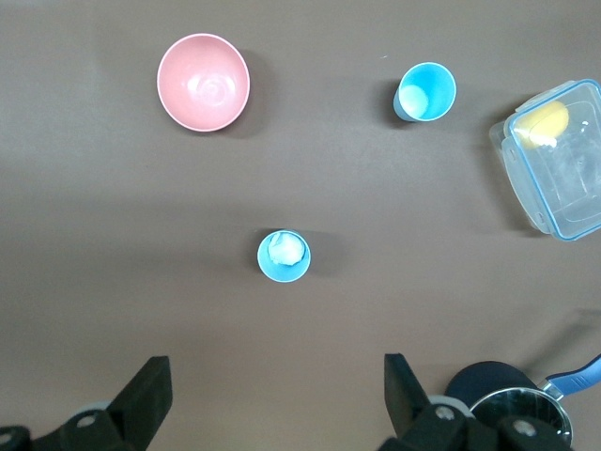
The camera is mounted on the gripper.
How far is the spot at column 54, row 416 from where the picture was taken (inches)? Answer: 26.3 in
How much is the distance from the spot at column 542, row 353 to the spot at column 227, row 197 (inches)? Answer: 23.6 in
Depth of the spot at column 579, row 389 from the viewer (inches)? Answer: 21.6 in
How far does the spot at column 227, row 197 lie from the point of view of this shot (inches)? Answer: 23.3 in
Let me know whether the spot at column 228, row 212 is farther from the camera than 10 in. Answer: yes
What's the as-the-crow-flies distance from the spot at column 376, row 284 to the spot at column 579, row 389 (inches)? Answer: 13.4 in
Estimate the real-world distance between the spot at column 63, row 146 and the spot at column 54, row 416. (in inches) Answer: 19.5 in
